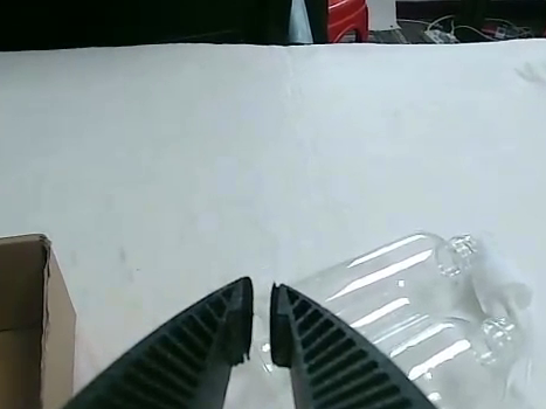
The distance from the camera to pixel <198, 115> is 373 mm.
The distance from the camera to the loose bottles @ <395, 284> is 261 mm.
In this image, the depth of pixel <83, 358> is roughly 227 mm.
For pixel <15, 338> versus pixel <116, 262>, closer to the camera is pixel <15, 338>.
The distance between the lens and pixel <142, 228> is 288 mm.
